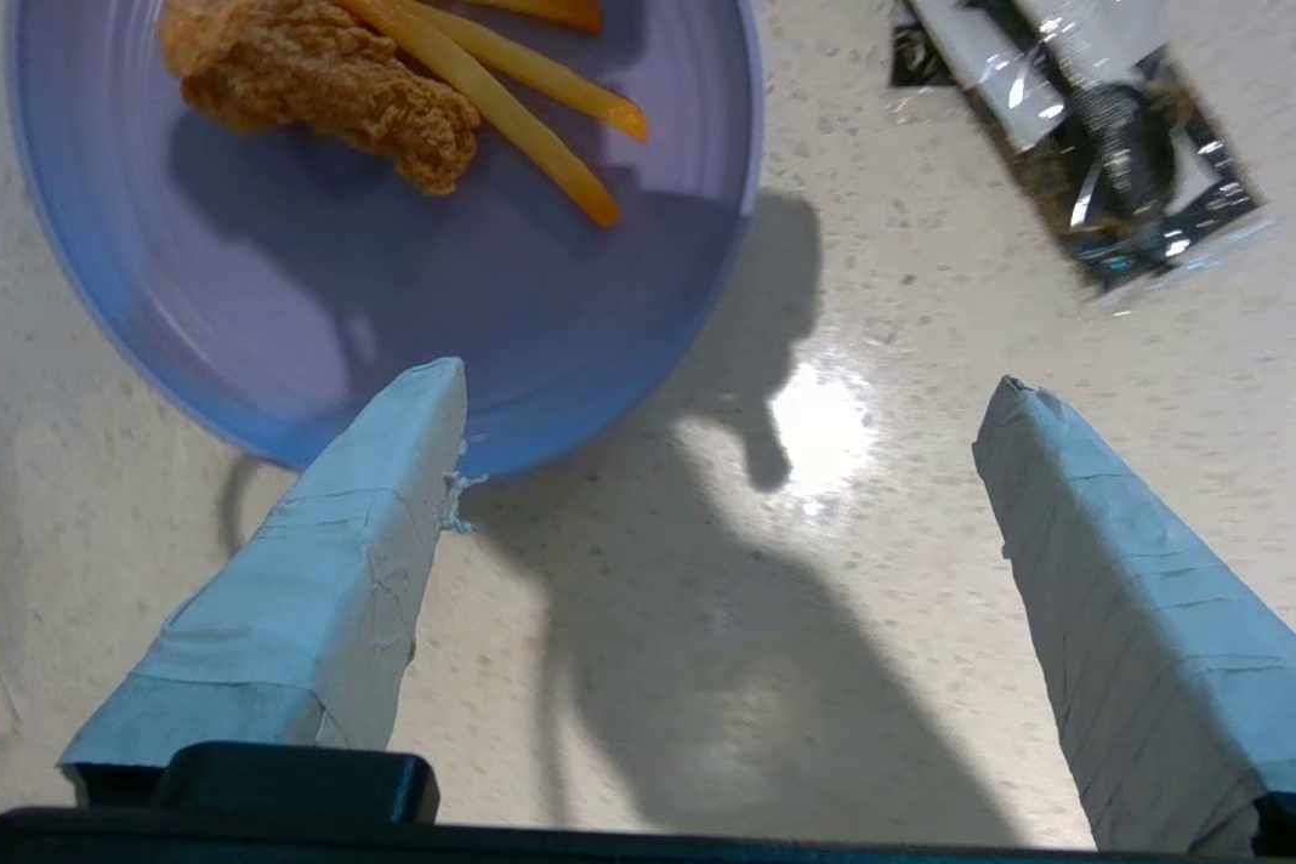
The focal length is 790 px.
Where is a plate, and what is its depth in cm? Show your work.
Position in the image: (380, 279)
Endpoints: (51, 240), (743, 240)
Size in pixels = 743 - 51 = 692 px
Real size ≈ 18.8 cm
Depth = focal length * real size / size in pixels = 790 * 18.8 / 692 = 21.5 cm
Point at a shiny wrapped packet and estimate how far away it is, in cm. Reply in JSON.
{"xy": [1095, 134], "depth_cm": 21.2}
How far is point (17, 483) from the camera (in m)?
0.249
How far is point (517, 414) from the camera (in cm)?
23.2
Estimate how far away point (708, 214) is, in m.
0.219
